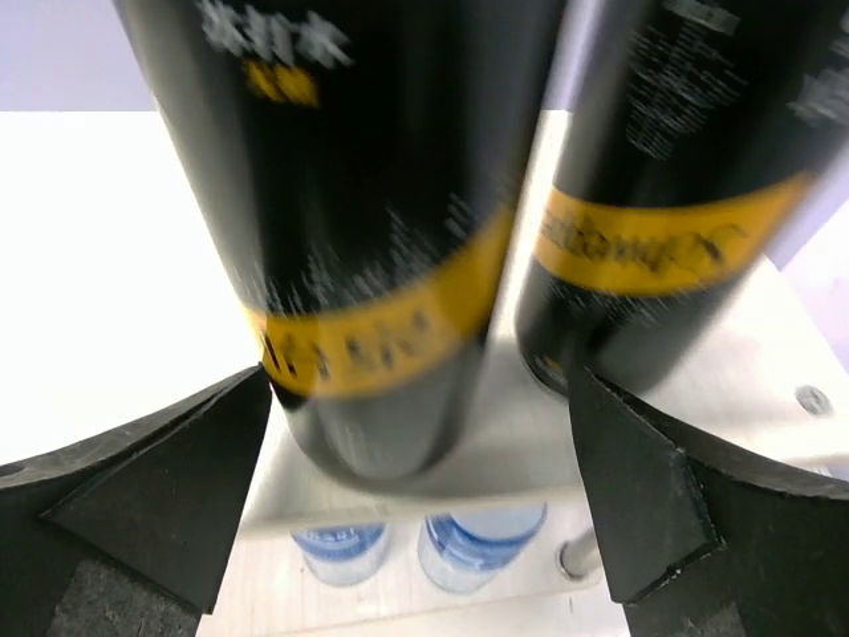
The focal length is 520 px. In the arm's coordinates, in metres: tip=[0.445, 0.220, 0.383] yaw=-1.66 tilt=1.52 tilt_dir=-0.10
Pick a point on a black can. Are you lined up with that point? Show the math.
Black can: at (711, 118)
Where the gripper would land if lowered straight down: (404, 584)
Gap right in the image ~ 0.050 m
Gap up in the image ~ 0.007 m
Image right, in the arm's axes = (cos(yaw), sin(yaw)) = (cos(-1.66), sin(-1.66)) = (-0.089, -0.996)
Image up, in the arm's axes = (-sin(yaw), cos(yaw)) = (0.996, -0.089)
Move = gap right * image right + gap up * image up = 0.050 * (-0.089, -0.996) + 0.007 * (0.996, -0.089) = (0.003, -0.050) m
New position = tip + move = (0.445, 0.220) + (0.003, -0.050) = (0.448, 0.170) m
Distance to move = sqrt(0.003**2 + (-0.050)**2) = 0.050 m
Lined up (within 0.02 m)? 0.050 >= 0.02, so no
